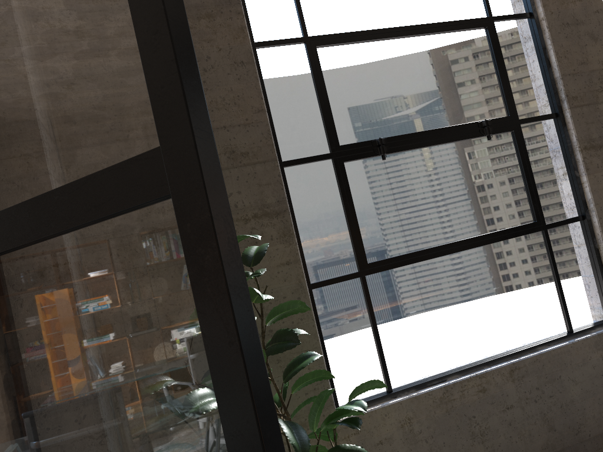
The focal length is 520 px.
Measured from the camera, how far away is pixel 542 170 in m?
3.03

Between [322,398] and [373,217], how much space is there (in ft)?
3.55

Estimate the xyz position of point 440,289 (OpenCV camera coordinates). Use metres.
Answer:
(0.74, 0.34, 2.77)

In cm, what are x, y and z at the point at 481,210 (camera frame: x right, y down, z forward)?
(100, -9, 289)

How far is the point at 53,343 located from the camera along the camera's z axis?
636mm

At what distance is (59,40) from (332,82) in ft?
7.40

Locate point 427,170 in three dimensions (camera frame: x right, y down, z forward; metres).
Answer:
(0.69, -0.30, 2.83)

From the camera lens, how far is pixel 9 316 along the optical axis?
2.21ft

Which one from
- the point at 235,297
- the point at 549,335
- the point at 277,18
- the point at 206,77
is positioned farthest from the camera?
the point at 549,335

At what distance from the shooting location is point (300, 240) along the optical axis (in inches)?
101

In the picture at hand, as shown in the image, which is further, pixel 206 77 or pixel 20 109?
pixel 206 77

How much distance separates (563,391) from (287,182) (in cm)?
187

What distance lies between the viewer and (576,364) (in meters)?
2.86

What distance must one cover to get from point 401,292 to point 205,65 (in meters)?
1.50

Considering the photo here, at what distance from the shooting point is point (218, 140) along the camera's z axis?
2.47 metres

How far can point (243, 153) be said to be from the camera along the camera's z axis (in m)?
2.49

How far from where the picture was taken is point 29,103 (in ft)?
2.06

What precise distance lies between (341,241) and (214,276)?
85.8 inches

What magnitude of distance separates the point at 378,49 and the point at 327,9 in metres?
0.34

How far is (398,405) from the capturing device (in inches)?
101

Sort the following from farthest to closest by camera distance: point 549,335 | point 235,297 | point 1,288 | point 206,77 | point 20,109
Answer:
1. point 549,335
2. point 206,77
3. point 1,288
4. point 20,109
5. point 235,297

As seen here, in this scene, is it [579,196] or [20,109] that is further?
[579,196]

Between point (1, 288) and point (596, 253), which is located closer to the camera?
point (1, 288)
